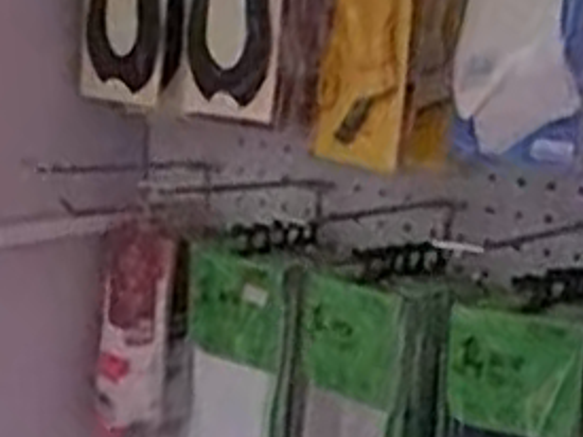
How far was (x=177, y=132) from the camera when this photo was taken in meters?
1.16

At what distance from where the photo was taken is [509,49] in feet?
2.87

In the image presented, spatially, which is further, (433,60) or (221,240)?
(221,240)

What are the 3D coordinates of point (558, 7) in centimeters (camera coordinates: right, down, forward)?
(17.3, -13.6, 82.0)

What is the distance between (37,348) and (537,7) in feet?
2.02

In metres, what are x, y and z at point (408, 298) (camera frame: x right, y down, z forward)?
(0.084, 0.057, 0.919)

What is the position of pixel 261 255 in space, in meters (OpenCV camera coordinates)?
(-0.023, 0.030, 1.021)

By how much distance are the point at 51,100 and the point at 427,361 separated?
1.326 feet

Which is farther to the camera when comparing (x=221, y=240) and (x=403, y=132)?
(x=221, y=240)

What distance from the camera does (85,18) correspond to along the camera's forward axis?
1112 mm

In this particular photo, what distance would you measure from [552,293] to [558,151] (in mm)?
124

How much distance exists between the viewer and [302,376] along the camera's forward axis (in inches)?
38.81

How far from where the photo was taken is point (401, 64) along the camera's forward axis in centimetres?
86.9

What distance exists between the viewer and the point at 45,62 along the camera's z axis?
108.6 centimetres

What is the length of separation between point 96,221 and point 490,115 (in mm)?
348

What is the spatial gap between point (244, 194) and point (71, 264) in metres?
0.20

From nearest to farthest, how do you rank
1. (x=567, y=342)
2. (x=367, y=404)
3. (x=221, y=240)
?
(x=567, y=342) < (x=367, y=404) < (x=221, y=240)

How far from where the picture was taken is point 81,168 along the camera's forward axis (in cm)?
109.5

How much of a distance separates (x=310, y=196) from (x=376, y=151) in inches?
7.41

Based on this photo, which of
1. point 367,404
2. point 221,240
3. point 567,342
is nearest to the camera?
point 567,342

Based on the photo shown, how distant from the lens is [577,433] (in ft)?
2.71

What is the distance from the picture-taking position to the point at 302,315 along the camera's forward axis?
98.4 cm

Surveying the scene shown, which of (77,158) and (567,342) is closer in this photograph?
(567,342)
